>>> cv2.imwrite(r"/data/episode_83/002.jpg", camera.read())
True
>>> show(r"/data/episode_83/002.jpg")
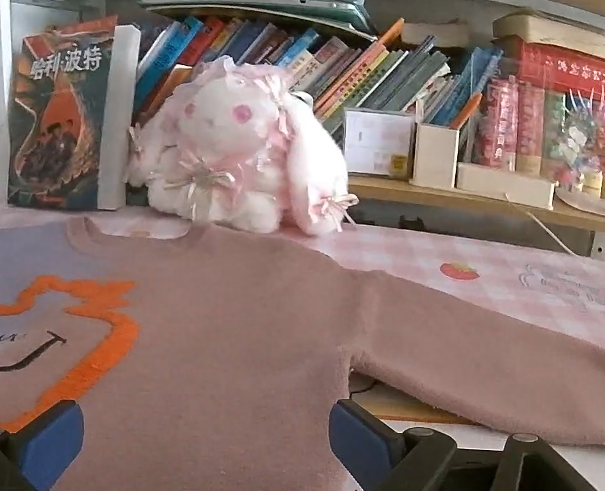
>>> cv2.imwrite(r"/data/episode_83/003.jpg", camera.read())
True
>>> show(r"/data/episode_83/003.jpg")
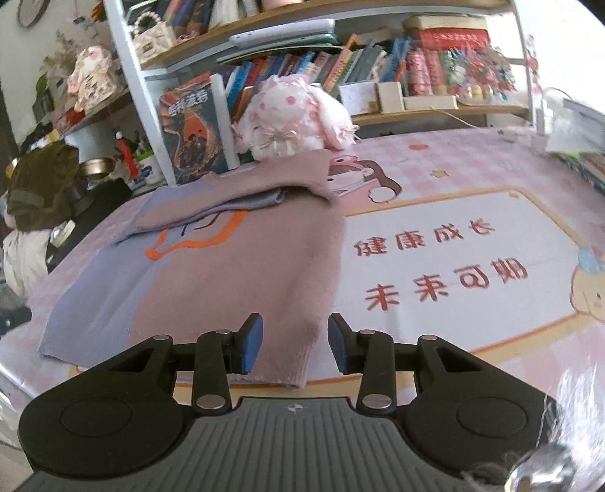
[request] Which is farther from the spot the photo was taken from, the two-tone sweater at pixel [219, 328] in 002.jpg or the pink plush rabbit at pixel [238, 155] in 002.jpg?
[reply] the pink plush rabbit
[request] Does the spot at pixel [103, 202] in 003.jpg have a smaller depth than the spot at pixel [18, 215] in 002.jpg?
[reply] no
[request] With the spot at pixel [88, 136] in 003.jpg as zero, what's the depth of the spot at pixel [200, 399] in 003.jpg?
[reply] around -70.9 cm
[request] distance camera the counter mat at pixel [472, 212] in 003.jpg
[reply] around 24.4 cm
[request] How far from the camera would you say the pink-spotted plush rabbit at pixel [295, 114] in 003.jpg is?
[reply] around 47.5 cm
